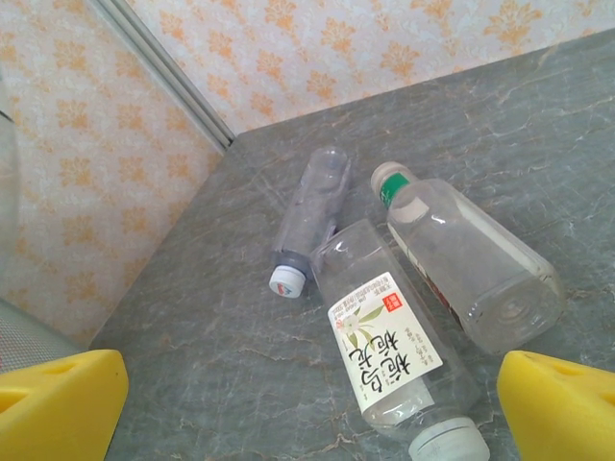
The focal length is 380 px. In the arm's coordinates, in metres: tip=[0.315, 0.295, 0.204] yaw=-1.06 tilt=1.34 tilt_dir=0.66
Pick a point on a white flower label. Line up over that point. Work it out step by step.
White flower label: pixel (389, 340)
Where the gripper would land: below the picture
Gap right in the picture ≈ -0.024 m
Gap up in the picture ≈ 0.084 m
Picture right, in the arm's axes = (cos(yaw), sin(yaw)) = (cos(-1.06), sin(-1.06)) = (0.489, -0.872)
Picture up, in the arm's axes = (-sin(yaw), cos(yaw)) = (0.872, 0.489)
Move = gap right * picture right + gap up * picture up = -0.024 * (0.489, -0.872) + 0.084 * (0.872, 0.489) = (0.062, 0.062) m
New position = tip + move = (0.315, 0.295) + (0.062, 0.062) = (0.377, 0.357) m
Distance to move = sqrt(0.062^2 + 0.062^2) = 0.088 m
Already lined up (within 0.02 m)? 0.088 >= 0.02, so no
